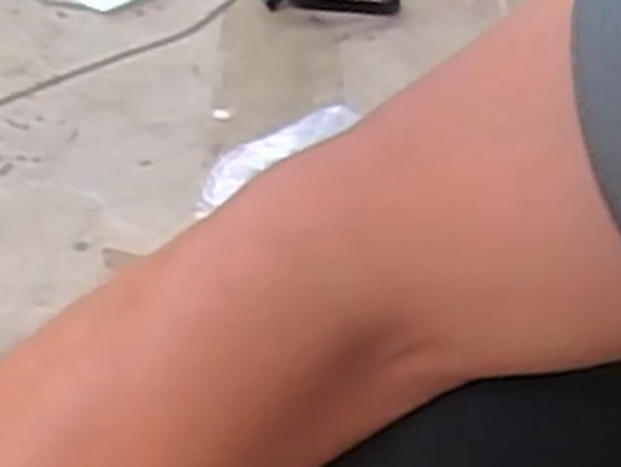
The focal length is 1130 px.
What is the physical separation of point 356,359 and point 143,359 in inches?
2.06

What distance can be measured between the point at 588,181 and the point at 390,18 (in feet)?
4.233

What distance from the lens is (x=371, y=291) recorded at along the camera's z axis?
0.265 metres

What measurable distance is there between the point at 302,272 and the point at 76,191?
1.014 meters

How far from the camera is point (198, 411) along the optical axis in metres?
0.271

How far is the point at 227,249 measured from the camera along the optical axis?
27.6 cm

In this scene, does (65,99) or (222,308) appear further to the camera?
(65,99)

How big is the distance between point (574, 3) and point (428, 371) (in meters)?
0.098

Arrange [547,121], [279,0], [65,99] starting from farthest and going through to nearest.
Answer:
[279,0]
[65,99]
[547,121]

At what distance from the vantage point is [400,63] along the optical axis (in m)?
1.458

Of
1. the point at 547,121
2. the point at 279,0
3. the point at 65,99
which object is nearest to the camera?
the point at 547,121

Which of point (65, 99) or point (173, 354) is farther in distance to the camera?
point (65, 99)

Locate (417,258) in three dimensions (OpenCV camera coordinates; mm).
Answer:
(25, 6, 263)

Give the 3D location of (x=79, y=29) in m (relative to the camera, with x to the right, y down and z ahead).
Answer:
(-0.308, -0.271, 1.525)

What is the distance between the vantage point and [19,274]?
1.118 metres

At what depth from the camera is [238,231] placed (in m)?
0.278

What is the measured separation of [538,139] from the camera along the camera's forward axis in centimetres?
25.5

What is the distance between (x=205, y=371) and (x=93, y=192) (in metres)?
1.003

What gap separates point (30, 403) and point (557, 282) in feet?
0.435

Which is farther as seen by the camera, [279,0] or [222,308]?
[279,0]

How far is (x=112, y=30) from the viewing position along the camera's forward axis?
59.48 inches

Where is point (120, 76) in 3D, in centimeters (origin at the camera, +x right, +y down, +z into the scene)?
(-23.7, -19.5, 142.4)

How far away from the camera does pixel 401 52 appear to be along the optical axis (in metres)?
1.465
